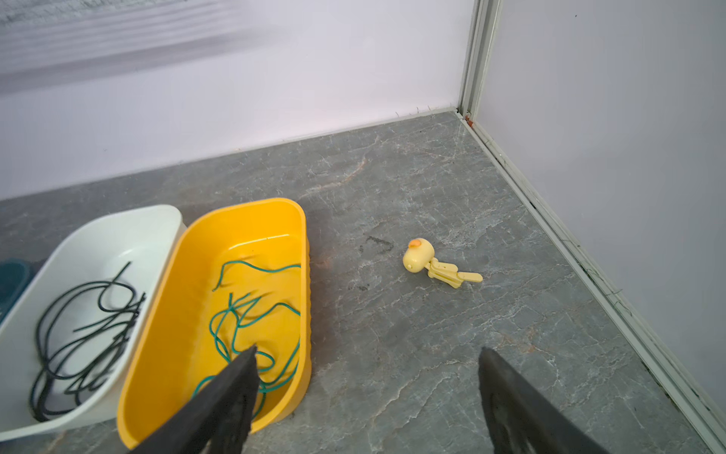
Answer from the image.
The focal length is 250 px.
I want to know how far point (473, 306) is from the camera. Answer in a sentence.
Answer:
I'd say 30.1 centimeters.
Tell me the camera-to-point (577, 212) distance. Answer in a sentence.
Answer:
I'd estimate 34.3 centimeters.
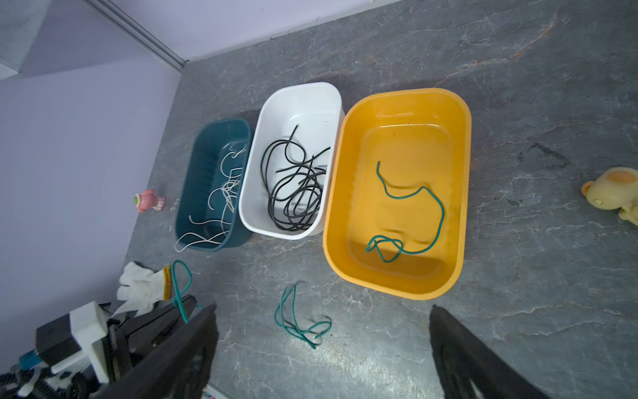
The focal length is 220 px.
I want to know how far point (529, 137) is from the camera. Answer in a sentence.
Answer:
I'd say 28.7 centimeters.
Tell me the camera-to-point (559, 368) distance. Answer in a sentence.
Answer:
I'd estimate 23.1 centimeters.
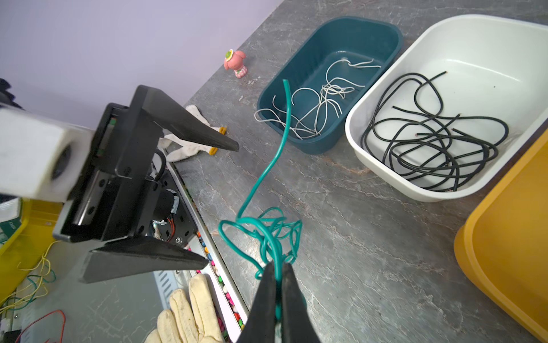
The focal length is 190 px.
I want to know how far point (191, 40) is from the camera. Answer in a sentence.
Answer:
I'd say 54.5 centimeters.
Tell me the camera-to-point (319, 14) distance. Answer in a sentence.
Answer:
I'd estimate 49.8 centimeters.
